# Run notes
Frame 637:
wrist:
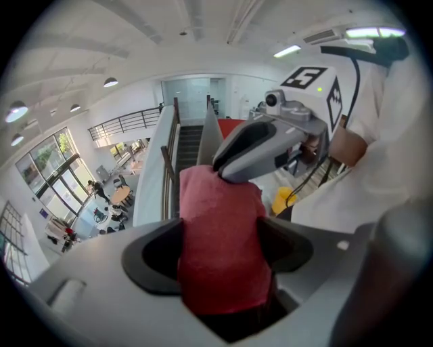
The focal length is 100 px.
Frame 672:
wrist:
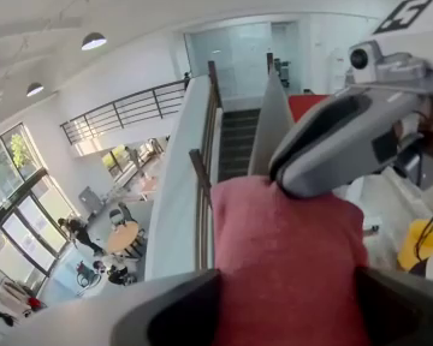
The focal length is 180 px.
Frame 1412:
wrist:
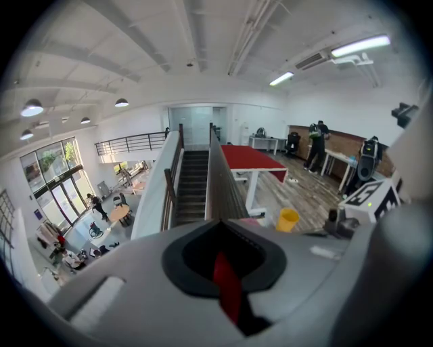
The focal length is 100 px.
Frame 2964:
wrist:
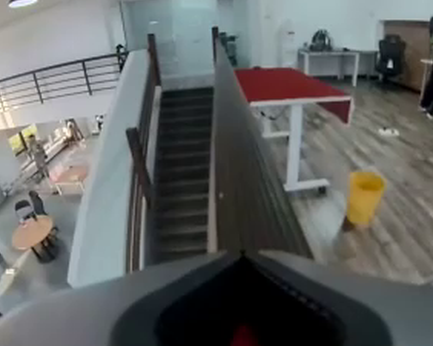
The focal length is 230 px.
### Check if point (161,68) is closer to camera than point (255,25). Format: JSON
{"value": false}

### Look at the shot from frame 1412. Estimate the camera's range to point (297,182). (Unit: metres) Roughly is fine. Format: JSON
{"value_m": 1.8}

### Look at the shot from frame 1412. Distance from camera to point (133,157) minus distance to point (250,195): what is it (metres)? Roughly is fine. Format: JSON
{"value_m": 2.8}

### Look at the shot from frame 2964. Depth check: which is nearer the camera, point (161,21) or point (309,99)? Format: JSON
{"value": "point (309,99)"}

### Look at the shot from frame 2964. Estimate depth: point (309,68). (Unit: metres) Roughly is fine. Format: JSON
{"value_m": 4.0}

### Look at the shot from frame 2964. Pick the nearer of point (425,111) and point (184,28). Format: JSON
{"value": "point (425,111)"}

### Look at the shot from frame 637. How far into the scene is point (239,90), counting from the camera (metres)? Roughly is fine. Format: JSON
{"value_m": 3.2}

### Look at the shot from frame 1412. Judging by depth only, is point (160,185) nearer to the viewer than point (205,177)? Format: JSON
{"value": true}

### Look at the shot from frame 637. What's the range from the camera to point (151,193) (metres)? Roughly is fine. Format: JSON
{"value_m": 1.8}

